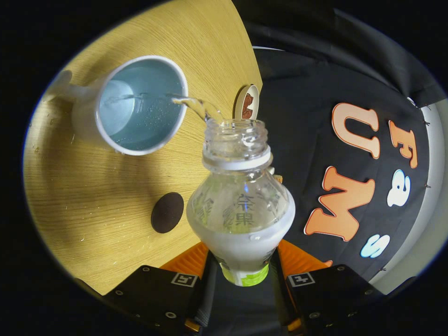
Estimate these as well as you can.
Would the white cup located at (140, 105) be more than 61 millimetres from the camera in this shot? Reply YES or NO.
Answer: YES.
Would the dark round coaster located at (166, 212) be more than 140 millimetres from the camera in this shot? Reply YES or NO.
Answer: YES.
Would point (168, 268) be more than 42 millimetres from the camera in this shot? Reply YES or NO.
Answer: YES.
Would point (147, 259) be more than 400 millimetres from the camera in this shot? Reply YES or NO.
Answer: NO.
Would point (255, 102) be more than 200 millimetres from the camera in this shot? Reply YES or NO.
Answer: YES.
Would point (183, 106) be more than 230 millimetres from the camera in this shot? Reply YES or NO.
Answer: NO.
